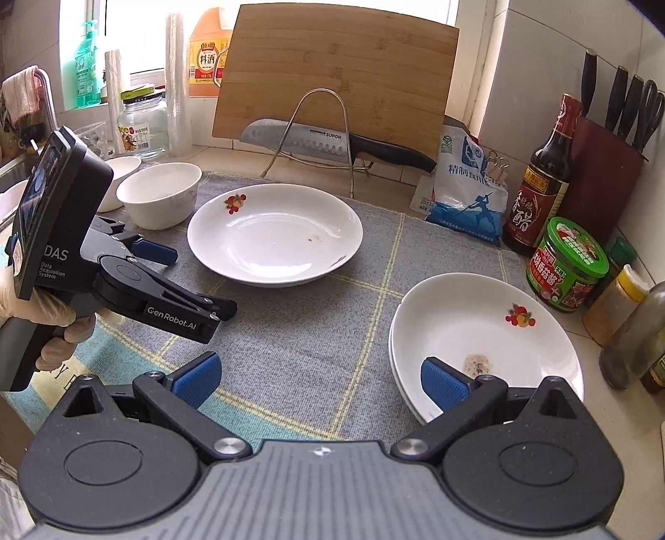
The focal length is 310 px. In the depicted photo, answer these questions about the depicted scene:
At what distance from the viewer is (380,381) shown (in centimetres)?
22.6

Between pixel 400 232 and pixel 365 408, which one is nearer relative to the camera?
pixel 365 408

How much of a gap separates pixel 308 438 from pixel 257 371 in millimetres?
64

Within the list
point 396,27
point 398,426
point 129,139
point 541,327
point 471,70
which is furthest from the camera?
point 129,139

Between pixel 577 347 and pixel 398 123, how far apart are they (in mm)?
378

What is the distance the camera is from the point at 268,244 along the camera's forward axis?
12.95 inches

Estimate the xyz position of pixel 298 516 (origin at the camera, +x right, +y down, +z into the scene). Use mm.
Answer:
(-3, 34, 36)

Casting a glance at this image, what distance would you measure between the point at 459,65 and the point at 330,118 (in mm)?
280

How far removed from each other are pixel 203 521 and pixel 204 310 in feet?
0.570

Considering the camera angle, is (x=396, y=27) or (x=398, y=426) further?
(x=396, y=27)

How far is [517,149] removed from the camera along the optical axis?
1.285 feet

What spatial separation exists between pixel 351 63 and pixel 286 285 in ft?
1.140

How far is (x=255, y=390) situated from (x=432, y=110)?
418mm

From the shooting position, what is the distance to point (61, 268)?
0.384 feet

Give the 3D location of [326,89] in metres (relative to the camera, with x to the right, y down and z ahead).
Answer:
(0.006, -0.263, 0.359)

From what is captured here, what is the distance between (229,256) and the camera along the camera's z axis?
31.0cm

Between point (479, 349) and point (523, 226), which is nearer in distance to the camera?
point (479, 349)

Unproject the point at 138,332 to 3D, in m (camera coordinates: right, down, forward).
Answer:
(-0.159, 0.042, 0.233)

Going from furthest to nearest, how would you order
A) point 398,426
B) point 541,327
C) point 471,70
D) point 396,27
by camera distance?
point 471,70, point 396,27, point 541,327, point 398,426

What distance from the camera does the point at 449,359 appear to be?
235 mm

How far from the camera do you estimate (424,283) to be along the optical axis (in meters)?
0.254

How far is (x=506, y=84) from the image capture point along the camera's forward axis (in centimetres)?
33.4

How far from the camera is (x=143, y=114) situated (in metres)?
0.449
